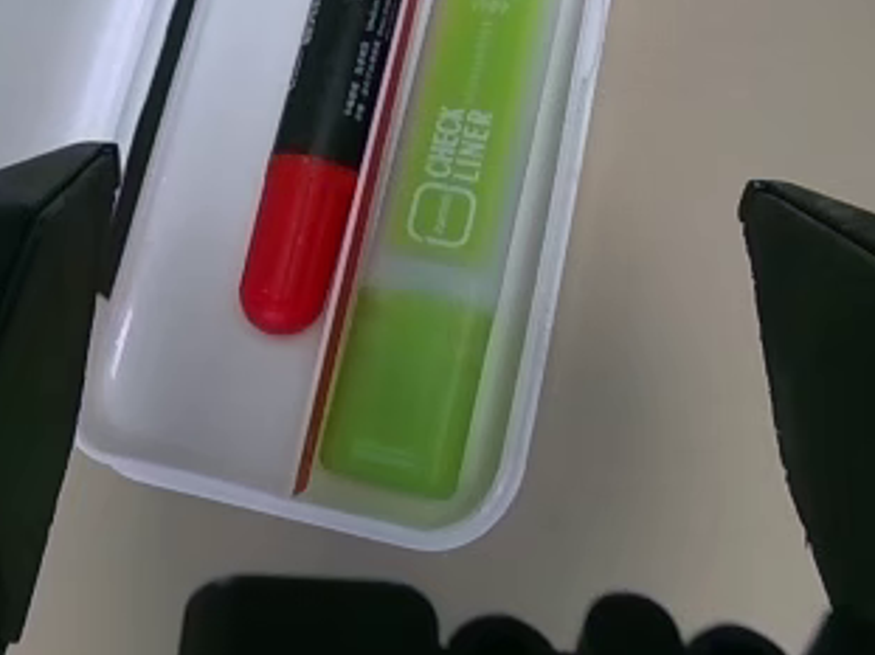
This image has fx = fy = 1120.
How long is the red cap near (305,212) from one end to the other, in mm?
34
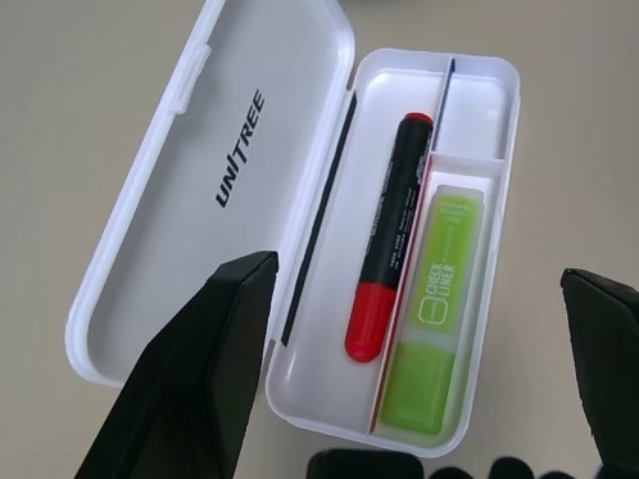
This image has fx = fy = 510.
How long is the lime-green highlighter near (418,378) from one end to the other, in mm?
113
